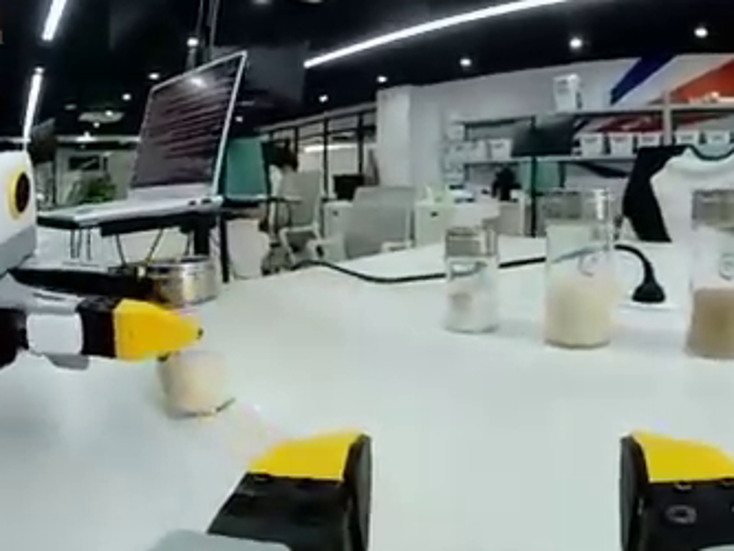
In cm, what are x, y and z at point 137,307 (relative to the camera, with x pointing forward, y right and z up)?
(22.1, -12.1, -1.8)

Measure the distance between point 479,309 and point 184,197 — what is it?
54.9 cm

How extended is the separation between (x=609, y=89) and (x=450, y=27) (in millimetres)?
2026

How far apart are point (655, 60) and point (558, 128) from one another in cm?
206.5

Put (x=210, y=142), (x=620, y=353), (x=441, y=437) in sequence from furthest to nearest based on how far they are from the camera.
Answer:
1. (x=210, y=142)
2. (x=620, y=353)
3. (x=441, y=437)

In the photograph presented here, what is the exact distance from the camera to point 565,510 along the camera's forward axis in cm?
15.4

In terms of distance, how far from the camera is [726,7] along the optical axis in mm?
3066

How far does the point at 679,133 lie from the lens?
3.874 metres

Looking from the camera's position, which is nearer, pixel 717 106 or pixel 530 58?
pixel 717 106

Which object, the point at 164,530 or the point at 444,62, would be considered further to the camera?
the point at 444,62

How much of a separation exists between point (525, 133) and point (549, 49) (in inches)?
74.65

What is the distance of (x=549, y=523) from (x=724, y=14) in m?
5.447

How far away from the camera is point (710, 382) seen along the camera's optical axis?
0.747ft

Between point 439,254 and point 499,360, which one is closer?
point 499,360

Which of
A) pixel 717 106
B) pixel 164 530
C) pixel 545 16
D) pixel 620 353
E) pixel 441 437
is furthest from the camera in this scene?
pixel 545 16

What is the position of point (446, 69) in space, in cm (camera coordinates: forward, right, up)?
(518.4, 87.3, 249.0)

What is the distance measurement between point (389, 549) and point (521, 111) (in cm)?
563.9

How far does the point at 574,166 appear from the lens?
15.955ft

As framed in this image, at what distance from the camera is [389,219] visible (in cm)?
295.9

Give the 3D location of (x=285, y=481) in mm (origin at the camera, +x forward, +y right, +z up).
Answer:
(93, -20, -44)

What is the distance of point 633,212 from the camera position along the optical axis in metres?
1.068

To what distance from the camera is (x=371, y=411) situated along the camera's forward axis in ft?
0.874

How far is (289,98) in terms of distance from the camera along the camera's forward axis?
197.3cm
